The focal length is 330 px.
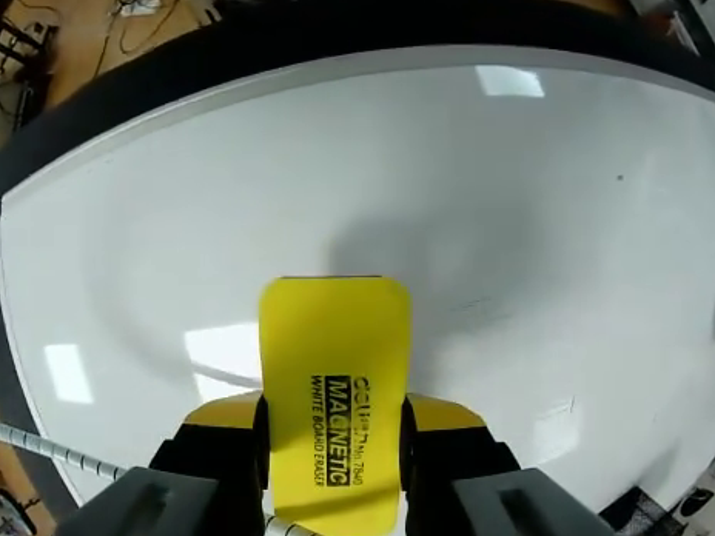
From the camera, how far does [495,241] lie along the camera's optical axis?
0.549ft

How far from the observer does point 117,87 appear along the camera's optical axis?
0.156m

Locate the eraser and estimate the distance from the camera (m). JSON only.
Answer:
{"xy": [335, 375], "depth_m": 0.095}

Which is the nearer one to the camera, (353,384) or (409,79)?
(353,384)

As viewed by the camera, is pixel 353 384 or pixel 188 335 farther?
pixel 188 335

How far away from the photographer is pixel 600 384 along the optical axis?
0.573ft

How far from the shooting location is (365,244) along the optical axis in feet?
0.543

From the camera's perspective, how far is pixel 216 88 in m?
0.159

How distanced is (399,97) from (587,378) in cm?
21.8

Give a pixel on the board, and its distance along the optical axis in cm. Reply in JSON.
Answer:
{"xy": [527, 187], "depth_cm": 16.7}

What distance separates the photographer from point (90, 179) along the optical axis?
6.23 inches

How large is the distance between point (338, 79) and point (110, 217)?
164 mm

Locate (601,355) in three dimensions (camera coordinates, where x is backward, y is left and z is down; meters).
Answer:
(-0.174, -0.171, 0.062)

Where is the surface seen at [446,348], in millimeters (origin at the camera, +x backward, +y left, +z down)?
(-169, -49, 44)

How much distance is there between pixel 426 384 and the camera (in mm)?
170

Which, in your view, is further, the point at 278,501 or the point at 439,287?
the point at 439,287

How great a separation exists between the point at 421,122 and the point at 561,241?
10.9 cm

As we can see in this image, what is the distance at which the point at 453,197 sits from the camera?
0.166 m

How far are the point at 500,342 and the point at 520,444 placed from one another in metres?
0.080
